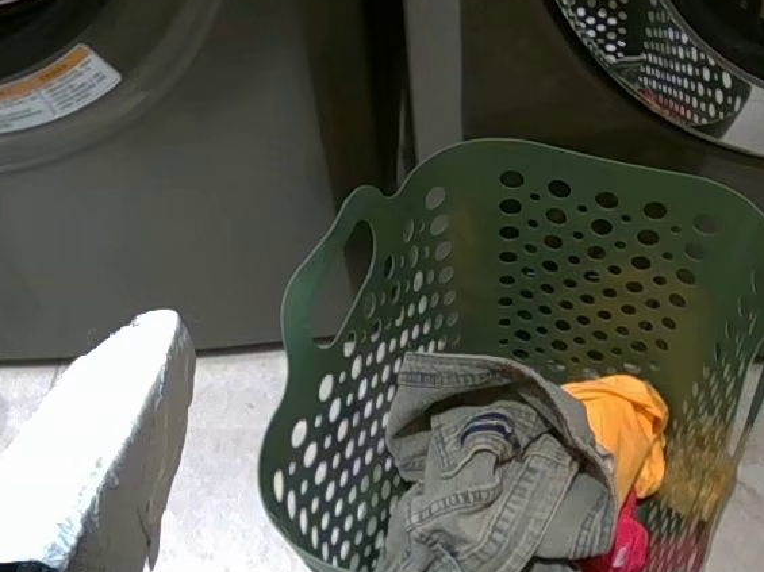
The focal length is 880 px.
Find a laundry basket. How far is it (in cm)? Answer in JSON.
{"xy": [572, 263], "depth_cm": 78.3}
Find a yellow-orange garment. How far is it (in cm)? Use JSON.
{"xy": [626, 404], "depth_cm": 80.6}
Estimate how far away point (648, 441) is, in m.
0.814
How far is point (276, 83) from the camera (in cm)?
68.3
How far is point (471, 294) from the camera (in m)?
0.825
